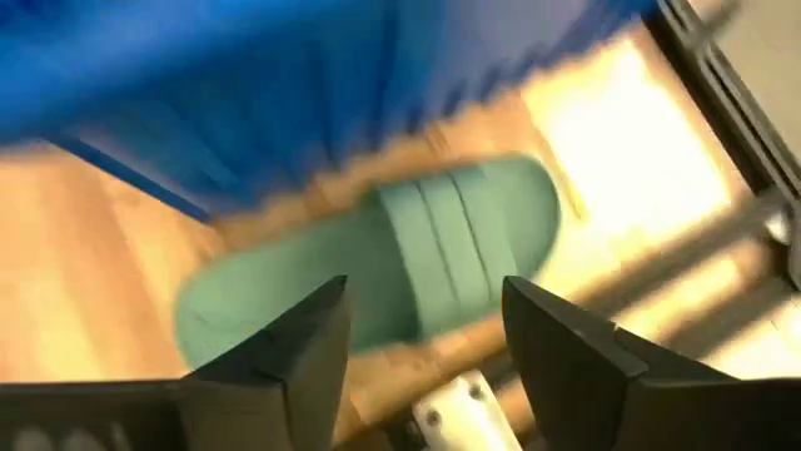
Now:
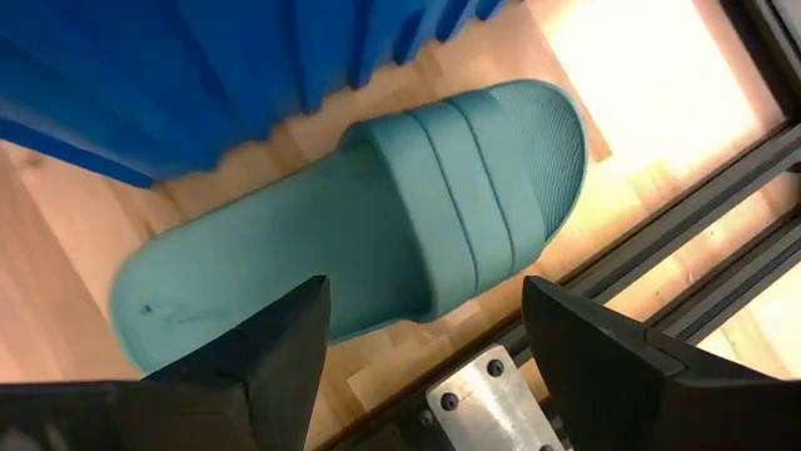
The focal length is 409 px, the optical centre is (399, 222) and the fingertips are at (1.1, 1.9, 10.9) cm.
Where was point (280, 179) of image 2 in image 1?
[310, 226]
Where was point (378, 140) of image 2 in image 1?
[385, 201]
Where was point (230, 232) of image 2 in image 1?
[268, 263]
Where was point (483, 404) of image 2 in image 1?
[463, 421]
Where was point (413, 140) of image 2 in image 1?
[412, 203]
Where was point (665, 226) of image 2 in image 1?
[637, 282]
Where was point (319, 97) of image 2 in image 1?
[345, 157]
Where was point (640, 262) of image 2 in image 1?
[611, 312]
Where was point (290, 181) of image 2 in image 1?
[317, 228]
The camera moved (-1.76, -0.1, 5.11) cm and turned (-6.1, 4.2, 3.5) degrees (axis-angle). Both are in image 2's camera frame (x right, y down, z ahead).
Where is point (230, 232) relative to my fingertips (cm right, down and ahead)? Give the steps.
Same point in image 1: (268, 263)
Lens distortion: small
With the camera's turn undone = (268, 263) rotated by (6.1, -4.2, -3.5) degrees = (237, 229)
Parallax in x = 237 - 230 = 7 px, too small to triangulate
Depth ≈ 20.7 cm
Right of the camera = (x - centre x) · depth / focal length = (230 - 399) · 20.7 / 409 = -8.6 cm
Down from the camera = (y - centre y) · depth / focal length = (232 - 222) · 20.7 / 409 = 0.5 cm
From the fingertips = (right, down, depth) - fingertips = (-8.6, 0.5, 20.7) - (1.1, 1.9, 10.9) = (-9.7, -1.4, 9.8) cm
Between the fingers? no
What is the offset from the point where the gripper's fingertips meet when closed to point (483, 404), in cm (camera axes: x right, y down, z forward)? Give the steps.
Same point in image 1: (463, 421)
Lens distortion: small
With the camera's turn undone = (463, 421) rotated by (6.1, -4.2, -3.5) degrees = (441, 365)
Parallax in x = 441 - 483 = -42 px
Pixels from centre = 441 - 399 = 42 px
Depth = (focal length · move right - pixels from centre · move ahead) / parallax = (409 · (-1.76) - 42 · 5.11) / (-42) = (-719.84 - 214.62) / (-42) = -934.46 / (-42) = 22.2 cm
Right of the camera = (x - centre x) · depth / focal length = (483 - 399) · 22.2 / 409 = 4.6 cm
Down from the camera = (y - centre y) · depth / focal length = (404 - 222) · 22.2 / 409 = 9.9 cm
From the fingertips = (right, down, depth) - fingertips = (4.6, 9.9, 22.2) - (1.1, 1.9, 10.9) = (3.5, 8.0, 11.3) cm
Between the fingers? no
